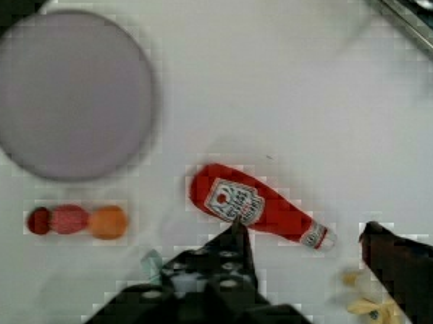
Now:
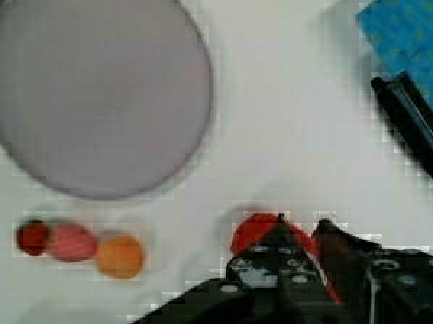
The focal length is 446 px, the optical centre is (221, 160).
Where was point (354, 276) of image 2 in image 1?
on the gripper
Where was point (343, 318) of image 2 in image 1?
on the gripper
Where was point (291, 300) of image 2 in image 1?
on the gripper
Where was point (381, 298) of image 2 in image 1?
on the gripper
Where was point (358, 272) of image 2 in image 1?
on the gripper
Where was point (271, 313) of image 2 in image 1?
on the gripper
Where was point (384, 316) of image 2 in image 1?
on the gripper
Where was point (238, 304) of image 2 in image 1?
on the gripper
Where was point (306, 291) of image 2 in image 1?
on the gripper
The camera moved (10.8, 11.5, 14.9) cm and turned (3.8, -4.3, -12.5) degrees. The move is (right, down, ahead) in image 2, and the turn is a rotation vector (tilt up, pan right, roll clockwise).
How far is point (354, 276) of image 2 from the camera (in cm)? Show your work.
Same point in image 1: it moves with the camera, so can't triangulate
Depth by eye ≈ 12.8 cm
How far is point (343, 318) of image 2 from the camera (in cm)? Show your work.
Same point in image 1: it moves with the camera, so can't triangulate
Depth by eye ≈ 8.6 cm
